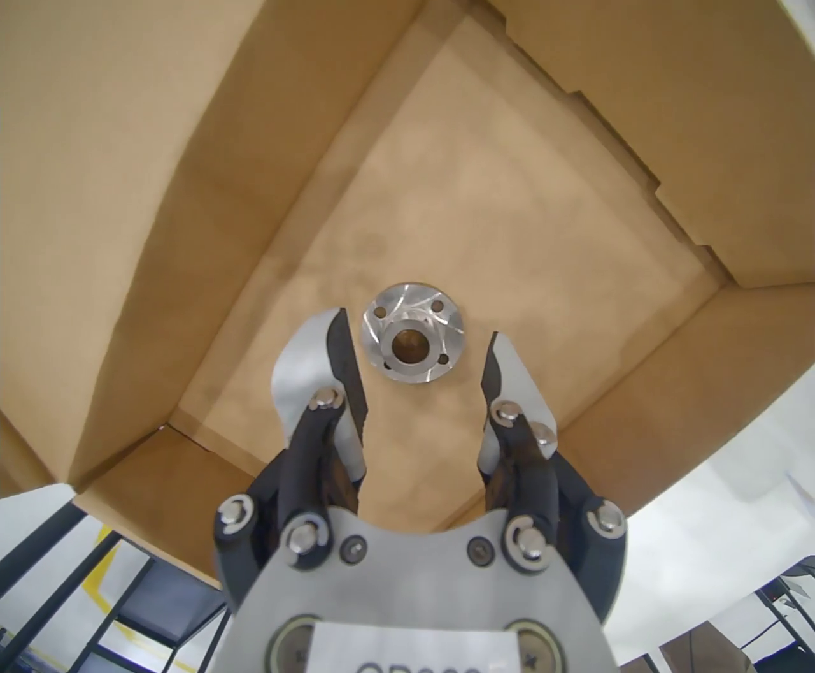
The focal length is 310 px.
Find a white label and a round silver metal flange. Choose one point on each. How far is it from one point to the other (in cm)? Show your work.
White label: at (407, 651), depth ≈ 4.7 cm
Round silver metal flange: at (412, 343), depth ≈ 16.1 cm
Gap across the image ≈ 4.9 cm
Depth gap = 16.1 − 4.7 = 11.4 cm
Total distance = √(gap across the image² + depth gap²) = √(4.9² + 11.4²) = 12.4 cm
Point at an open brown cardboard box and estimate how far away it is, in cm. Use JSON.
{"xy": [509, 210], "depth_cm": 14.3}
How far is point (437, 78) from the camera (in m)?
0.125
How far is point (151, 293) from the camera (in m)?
0.103
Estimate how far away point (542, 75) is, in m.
0.123
